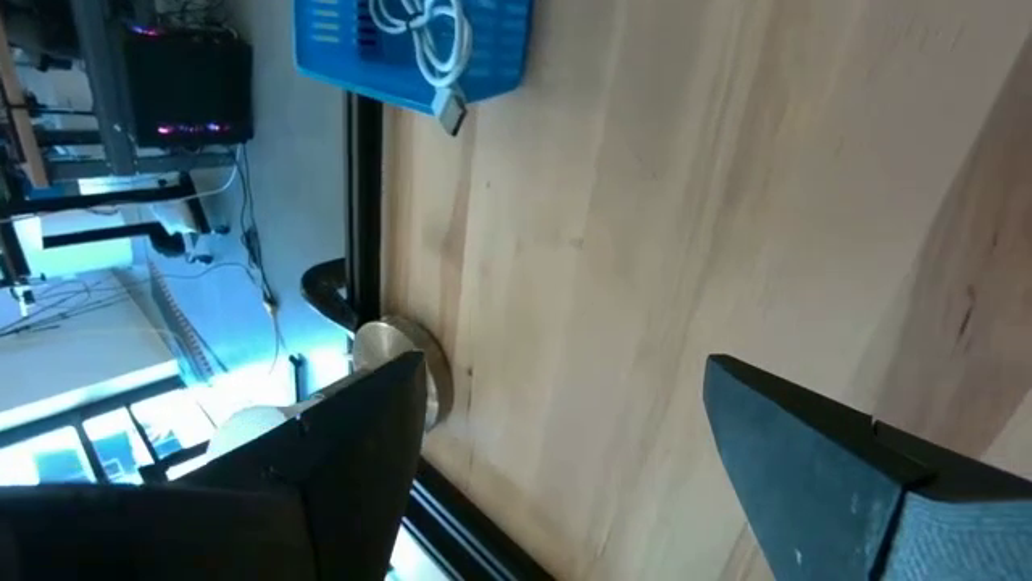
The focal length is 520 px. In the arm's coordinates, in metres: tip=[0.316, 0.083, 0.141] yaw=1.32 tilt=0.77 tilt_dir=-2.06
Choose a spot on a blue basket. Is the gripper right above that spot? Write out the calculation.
Blue basket: at (357, 57)
Where the gripper would land: (786, 292)
Offset right in the picture: about -0.255 m
Offset up in the picture: about 0.128 m
Picture right, in the arm's axes = (cos(yaw), sin(yaw)) = (cos(1.32), sin(1.32)) = (0.248, 0.969)
Picture up, in the arm's axes = (-sin(yaw), cos(yaw)) = (-0.969, 0.248)
Move = offset right * picture right + offset up * picture up = -0.255 * (0.248, 0.969) + 0.128 * (-0.969, 0.248) = (-0.187, -0.215) m
New position = tip + move = (0.316, 0.083) + (-0.187, -0.215) = (0.129, -0.132) m
Length of the move = sqrt((-0.187)^2 + (-0.215)^2) = 0.285 m
Lined up (within 0.02 m)? 0.285 >= 0.02, so no
